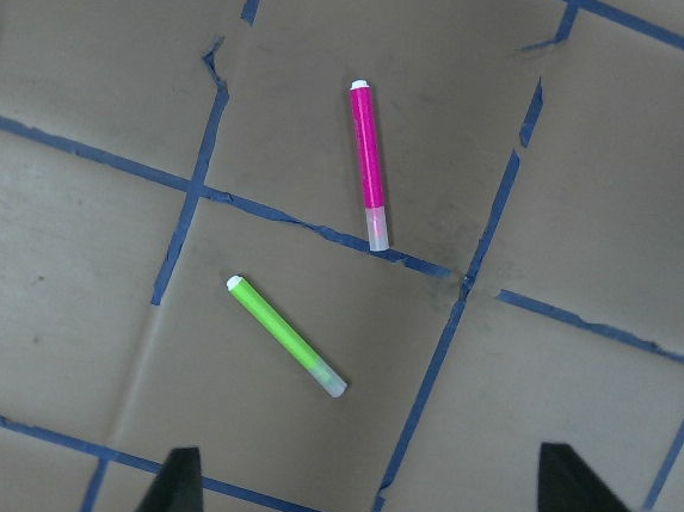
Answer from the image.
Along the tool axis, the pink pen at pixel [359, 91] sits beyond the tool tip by 0.281 metres.
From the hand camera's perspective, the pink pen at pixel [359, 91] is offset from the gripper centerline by 0.163 metres up.
